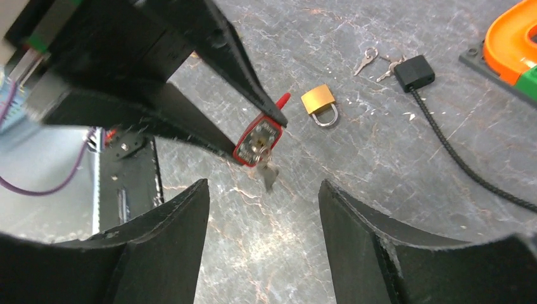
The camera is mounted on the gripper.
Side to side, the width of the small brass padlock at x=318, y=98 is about 0.035 m.
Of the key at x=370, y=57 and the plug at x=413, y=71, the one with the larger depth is the key.
